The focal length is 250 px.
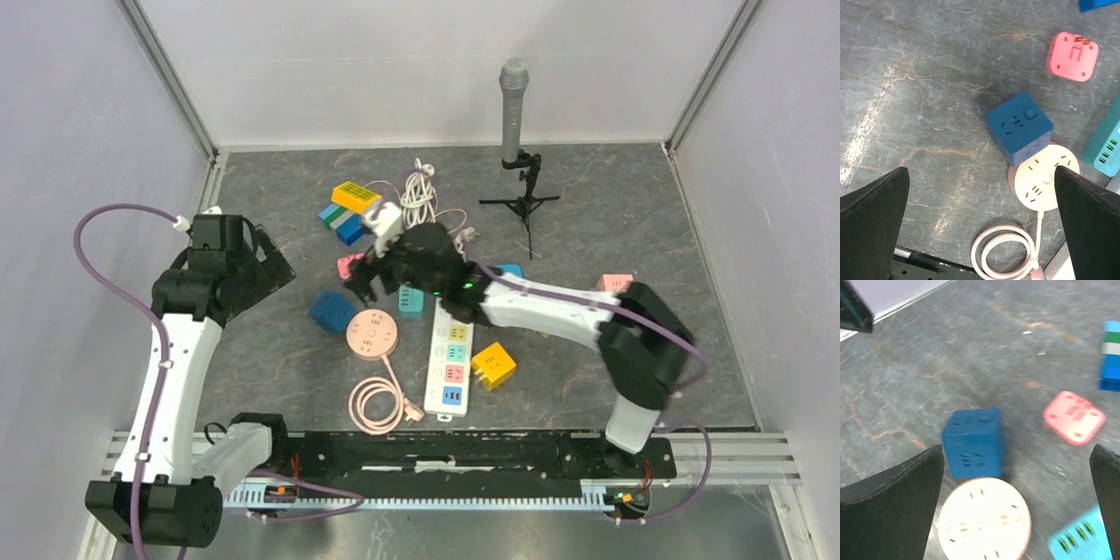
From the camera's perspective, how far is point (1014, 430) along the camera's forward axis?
1.113 ft

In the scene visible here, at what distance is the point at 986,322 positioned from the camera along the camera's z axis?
1.388ft

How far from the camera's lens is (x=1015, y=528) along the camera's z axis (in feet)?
0.873

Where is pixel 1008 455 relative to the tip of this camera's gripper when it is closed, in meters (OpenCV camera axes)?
(0.016, 0.029, 0.180)

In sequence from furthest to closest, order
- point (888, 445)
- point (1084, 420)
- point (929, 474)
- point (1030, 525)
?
point (888, 445) → point (1084, 420) → point (1030, 525) → point (929, 474)

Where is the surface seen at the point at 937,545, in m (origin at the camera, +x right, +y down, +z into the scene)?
(-0.049, 0.148, 0.307)

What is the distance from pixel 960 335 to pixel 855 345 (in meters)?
0.181

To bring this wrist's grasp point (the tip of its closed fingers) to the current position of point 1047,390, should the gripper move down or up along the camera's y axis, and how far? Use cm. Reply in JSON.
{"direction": "up", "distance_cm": 6.0}

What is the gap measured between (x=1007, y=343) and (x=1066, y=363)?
0.329 feet

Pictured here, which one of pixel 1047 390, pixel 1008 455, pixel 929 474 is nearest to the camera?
pixel 929 474

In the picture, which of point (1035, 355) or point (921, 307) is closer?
point (1035, 355)

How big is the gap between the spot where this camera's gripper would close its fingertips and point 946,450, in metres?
0.141

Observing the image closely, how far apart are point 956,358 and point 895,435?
14.6 cm

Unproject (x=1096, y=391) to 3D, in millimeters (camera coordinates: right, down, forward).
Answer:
(163, -40, 332)

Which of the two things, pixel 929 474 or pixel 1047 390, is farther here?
pixel 1047 390

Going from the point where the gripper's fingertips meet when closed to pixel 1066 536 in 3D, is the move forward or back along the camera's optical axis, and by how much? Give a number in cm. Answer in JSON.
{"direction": "forward", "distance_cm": 10.1}

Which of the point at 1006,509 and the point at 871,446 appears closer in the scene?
the point at 1006,509

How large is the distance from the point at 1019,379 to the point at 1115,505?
283mm

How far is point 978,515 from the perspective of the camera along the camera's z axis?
0.280m

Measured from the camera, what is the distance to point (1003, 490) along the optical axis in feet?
0.932

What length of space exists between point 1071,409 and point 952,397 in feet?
0.568

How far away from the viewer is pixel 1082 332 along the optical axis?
37.5 centimetres

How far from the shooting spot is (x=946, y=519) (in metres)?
0.287

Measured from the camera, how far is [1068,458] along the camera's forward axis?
308 mm

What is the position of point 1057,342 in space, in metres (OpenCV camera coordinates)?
(0.121, -0.120, 0.377)

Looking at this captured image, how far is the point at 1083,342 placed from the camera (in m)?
0.367

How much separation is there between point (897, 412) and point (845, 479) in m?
0.112
